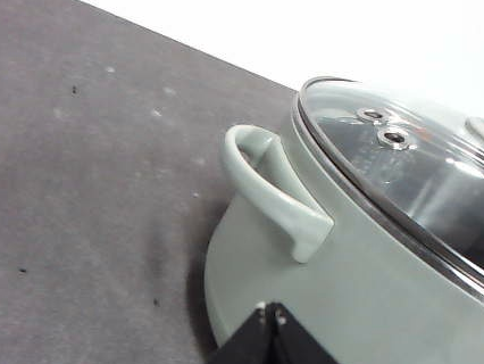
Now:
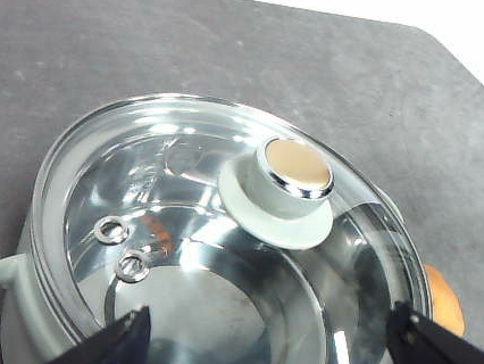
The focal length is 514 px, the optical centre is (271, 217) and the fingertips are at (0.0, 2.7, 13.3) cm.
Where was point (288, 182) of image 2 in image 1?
out of view
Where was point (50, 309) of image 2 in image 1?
[316, 163]
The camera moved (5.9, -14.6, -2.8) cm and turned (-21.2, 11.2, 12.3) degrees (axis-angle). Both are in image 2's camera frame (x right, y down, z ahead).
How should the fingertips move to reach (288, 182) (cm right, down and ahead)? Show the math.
Same point in image 1: out of view, so can't triangulate
Depth by eye ≈ 25.9 cm
Right of the camera = (x - centre x) × depth / focal length = (288 - 271) × 25.9 / 514 = 0.9 cm
Down from the camera = (y - centre y) × depth / focal length = (182 - 217) × 25.9 / 514 = -1.8 cm
Offset = (right, down, depth) - fingertips = (0.9, -1.8, 25.9) - (0.0, 2.7, 13.3) = (0.9, -4.5, 12.6) cm
Would the fingertips close on that exact spot? no
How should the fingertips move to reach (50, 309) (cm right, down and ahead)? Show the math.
Same point in image 1: (316, 163)
Lens distortion: small
Corrected for the turn = (316, 163) rotated by (21.2, -11.2, -12.3) degrees = (178, -45)
Shift in y = -45 - 309 = -354 px
Pixels from centre = -45 - 217 = -262 px
Depth = (focal length × move down - pixels from centre × move ahead) / shift = (514 × (-14.6) - (-262) × (-2.8)) / (-354) = (-7504.4 - 733.6) / (-354) = -8238 / (-354) = 23.3 cm
Right of the camera = (x - centre x) × depth / focal length = (50 - 271) × 23.3 / 514 = -10.0 cm
Down from the camera = (y - centre y) × depth / focal length = (309 - 217) × 23.3 / 514 = 4.2 cm
Offset = (right, down, depth) - fingertips = (-10.0, 4.2, 23.3) - (0.0, 2.7, 13.3) = (-10.0, 1.5, 10.0) cm
Would the fingertips close on that exact spot? no
